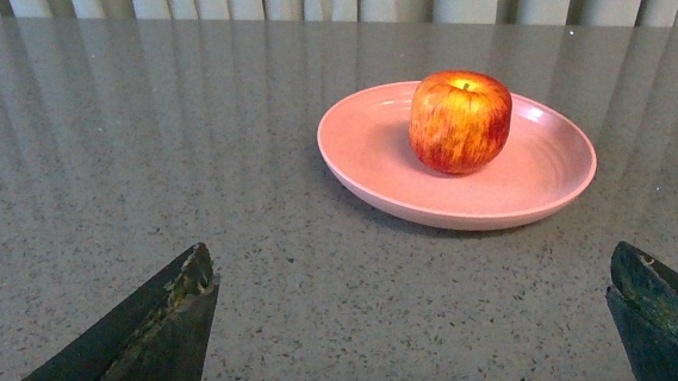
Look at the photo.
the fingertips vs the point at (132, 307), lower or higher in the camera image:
higher
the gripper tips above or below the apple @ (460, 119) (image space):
below
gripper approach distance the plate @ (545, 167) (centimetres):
21.2
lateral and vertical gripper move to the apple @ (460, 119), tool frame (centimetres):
5.4 right, then 6.3 down
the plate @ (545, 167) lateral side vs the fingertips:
right
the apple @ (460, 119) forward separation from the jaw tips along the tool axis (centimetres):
19.0
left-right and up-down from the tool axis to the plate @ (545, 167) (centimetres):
12.4 right, then 11.2 down
